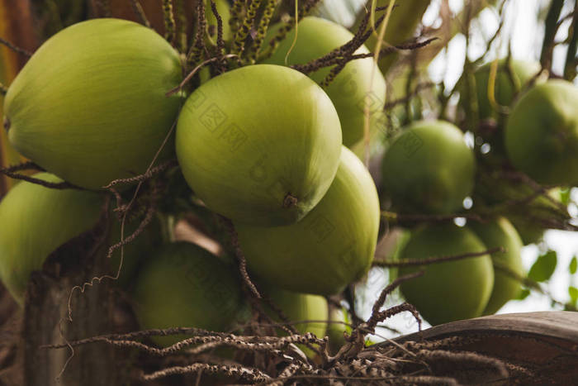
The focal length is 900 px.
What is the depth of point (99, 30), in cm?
105.3
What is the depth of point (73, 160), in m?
1.035
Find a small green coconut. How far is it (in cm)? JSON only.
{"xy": [321, 238], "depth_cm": 107.8}
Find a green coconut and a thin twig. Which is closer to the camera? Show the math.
Green coconut: at (258, 144), depth ≈ 97.0 cm
Thin twig: at (434, 259), depth ≈ 117.9 cm
Comparison: 97.0 < 117.9
Closer: green coconut
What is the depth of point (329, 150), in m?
1.003
